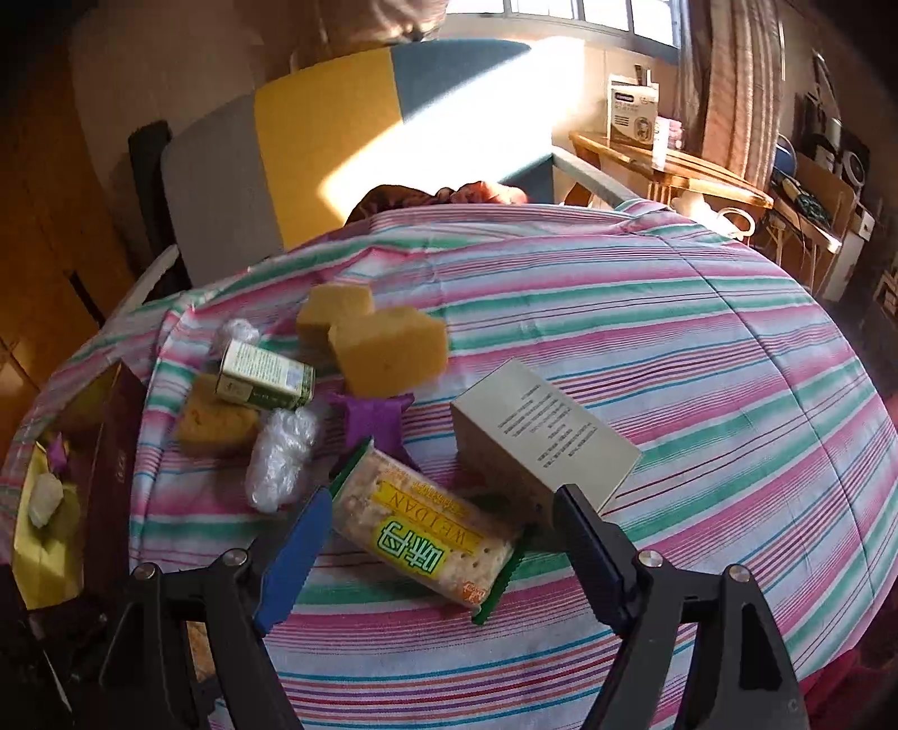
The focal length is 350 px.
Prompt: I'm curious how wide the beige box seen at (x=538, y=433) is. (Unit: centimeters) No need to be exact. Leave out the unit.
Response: 7

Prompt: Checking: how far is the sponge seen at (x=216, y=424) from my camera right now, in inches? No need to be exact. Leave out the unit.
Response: 9

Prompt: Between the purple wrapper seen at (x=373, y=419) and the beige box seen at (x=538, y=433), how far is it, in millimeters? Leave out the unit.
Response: 95

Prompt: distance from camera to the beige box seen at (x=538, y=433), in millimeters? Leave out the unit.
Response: 166

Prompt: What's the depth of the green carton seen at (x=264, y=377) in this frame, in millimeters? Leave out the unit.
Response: 215

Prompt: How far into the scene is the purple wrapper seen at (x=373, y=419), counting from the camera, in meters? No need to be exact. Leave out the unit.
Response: 0.20

